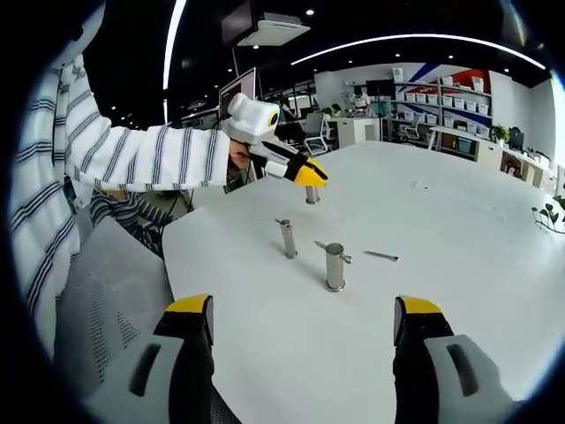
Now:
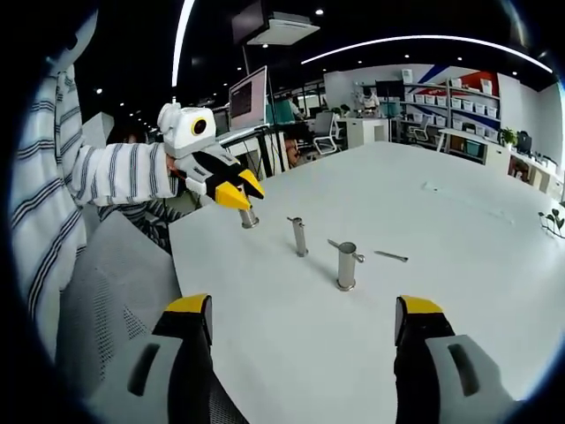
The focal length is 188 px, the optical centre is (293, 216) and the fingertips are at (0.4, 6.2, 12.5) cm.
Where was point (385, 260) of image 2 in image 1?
[375, 260]
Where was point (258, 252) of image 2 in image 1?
[248, 254]
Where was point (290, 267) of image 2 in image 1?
[279, 268]
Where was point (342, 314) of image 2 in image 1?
[333, 315]
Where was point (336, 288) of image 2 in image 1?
[326, 289]
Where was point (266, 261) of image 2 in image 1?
[256, 262]
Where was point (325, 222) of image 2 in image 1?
[314, 223]
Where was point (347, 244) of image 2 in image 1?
[334, 245]
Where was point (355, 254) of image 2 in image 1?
[342, 255]
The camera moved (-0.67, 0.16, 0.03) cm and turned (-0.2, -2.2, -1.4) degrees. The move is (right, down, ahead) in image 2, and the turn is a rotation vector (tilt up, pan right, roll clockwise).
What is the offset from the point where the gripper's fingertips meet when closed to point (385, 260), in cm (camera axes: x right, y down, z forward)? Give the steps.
Match in image 1: (375, 260)
Lens distortion: too large to triangulate
Estimated depth: about 24.4 cm
Right of the camera: about 13.2 cm
Down from the camera: about 6.4 cm
Offset = (right, down, depth) - fingertips = (13.2, 6.4, 24.4) - (0.4, 6.2, 12.5) = (12.8, 0.2, 11.9) cm
Between the fingers? no
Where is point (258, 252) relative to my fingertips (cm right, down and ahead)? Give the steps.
Match in image 1: (248, 254)
Lens distortion: small
Corrected for the turn = (248, 254) rotated by (0.2, 2.2, 1.4) degrees = (255, 252)
Parallax in x = 255 - 258 = -3 px, too small to triangulate
Estimated depth: about 30.7 cm
Right of the camera: about -6.0 cm
Down from the camera: about 6.0 cm
Offset = (right, down, depth) - fingertips = (-6.0, 6.0, 30.7) - (0.4, 6.2, 12.5) = (-6.4, -0.2, 18.2) cm
Between the fingers? no
